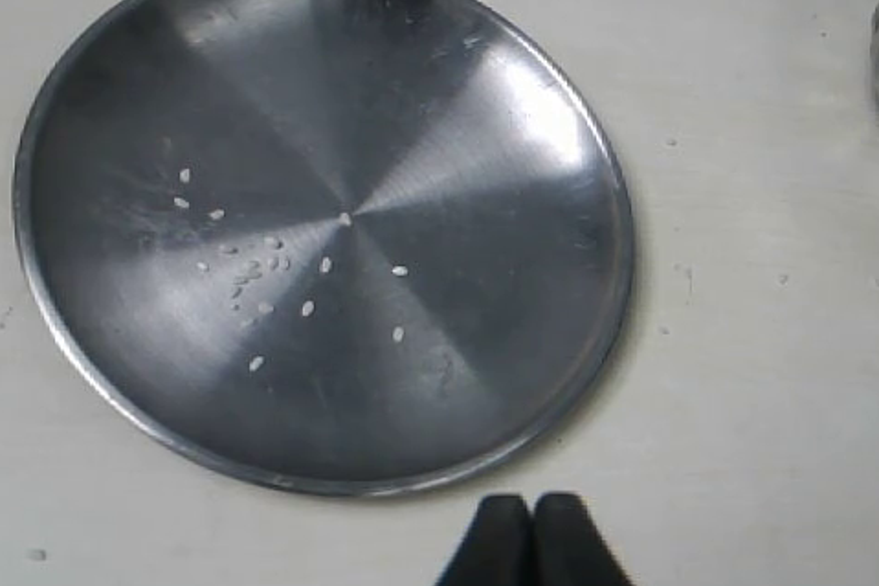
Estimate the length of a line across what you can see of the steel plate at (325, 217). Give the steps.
Real span ≈ 19.8 cm
Edges: (17, 224), (632, 224)
Span in pixels = 632 - 17 = 615 px
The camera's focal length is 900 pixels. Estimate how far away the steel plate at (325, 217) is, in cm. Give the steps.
Distance = focal length × real span / span in pixels = 900 × 19.8 / 615 = 29.0 cm
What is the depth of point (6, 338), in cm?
26.4
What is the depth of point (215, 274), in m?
0.287
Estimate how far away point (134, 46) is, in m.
0.300
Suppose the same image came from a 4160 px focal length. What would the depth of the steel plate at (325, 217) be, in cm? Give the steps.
Distance = focal length × real span / span in pixels = 4160 × 19.8 / 615 = 133.9 cm
